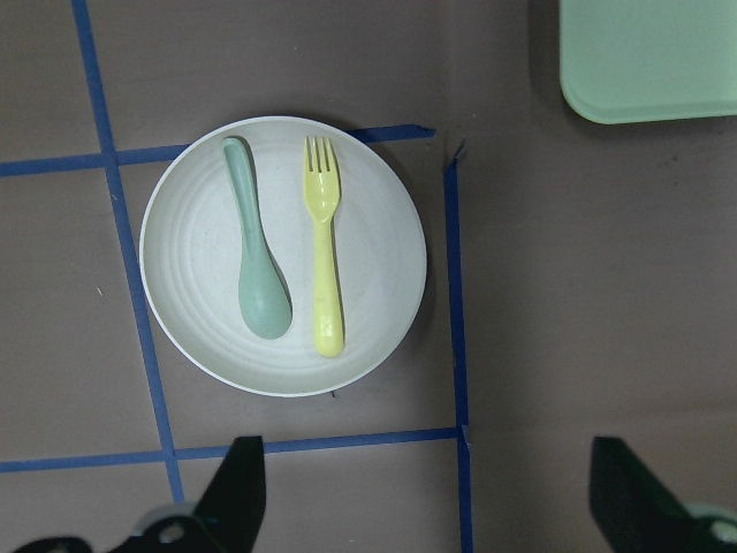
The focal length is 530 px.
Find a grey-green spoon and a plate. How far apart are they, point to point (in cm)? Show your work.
Grey-green spoon: at (261, 290), depth ≈ 37.2 cm
Plate: at (190, 233), depth ≈ 36.4 cm
Offset across the image ≈ 6.2 cm
Depth offset = 37.2 - 36.4 = 0.8 cm
Distance = √(offset across the image² + depth offset²) = √(6.2² + 0.8²) = 6.3 cm
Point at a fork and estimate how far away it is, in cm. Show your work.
Position in the image: (320, 190)
Edge pixels: (320, 137), (325, 355)
Size in pixels = √((325 - 320)² + (355 - 137)²) = 218 px
True size ≈ 15.2 cm
Distance from the camera = focal length × true size / size in pixels = 530 × 15.2 / 218 = 37.0 cm
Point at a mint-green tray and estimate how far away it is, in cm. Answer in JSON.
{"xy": [640, 60], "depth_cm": 35.2}
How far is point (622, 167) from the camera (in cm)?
37.2
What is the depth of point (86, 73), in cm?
33.8
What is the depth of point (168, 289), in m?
0.367
